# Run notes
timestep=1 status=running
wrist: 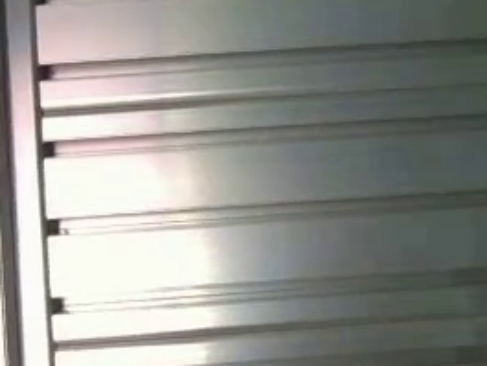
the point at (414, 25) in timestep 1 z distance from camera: 15.0 inches
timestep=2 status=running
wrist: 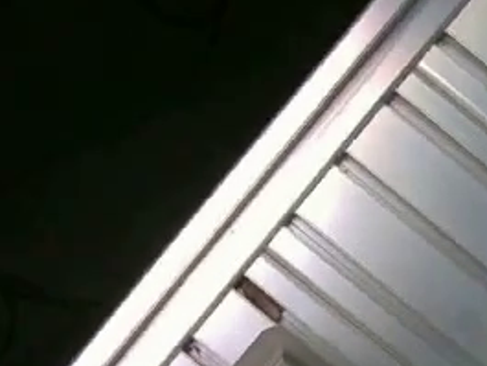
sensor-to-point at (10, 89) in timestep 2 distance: 49.1 inches
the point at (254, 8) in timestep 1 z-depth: 15.3 inches
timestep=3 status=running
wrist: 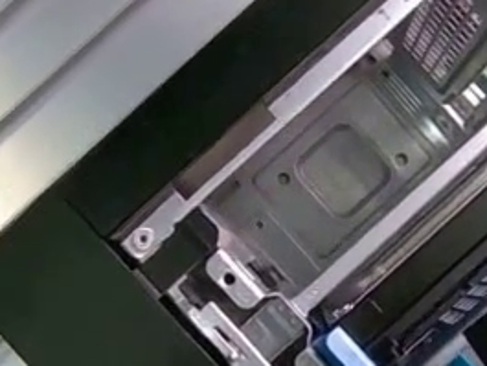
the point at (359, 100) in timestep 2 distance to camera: 14.5 inches
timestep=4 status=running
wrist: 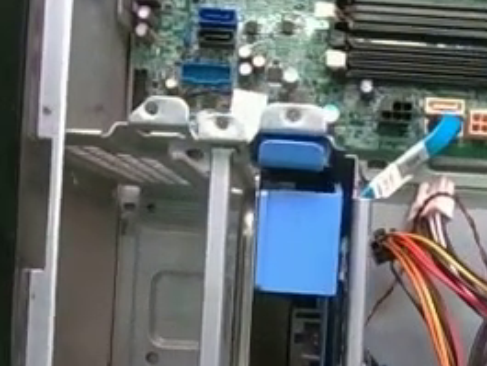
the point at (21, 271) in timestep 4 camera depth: 7.1 inches
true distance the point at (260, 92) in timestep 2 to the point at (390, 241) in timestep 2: 34.9 inches
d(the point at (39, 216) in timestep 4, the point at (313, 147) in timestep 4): 2.8 inches
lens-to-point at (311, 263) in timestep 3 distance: 13.9 inches
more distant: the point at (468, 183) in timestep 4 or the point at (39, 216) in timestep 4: the point at (468, 183) in timestep 4
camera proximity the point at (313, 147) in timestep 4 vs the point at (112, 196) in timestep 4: the point at (313, 147) in timestep 4
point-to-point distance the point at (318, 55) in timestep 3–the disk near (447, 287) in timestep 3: 2.8 inches
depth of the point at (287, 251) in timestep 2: 14.2 inches
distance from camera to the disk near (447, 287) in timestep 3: 7.7 inches
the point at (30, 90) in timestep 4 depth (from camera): 7.3 inches
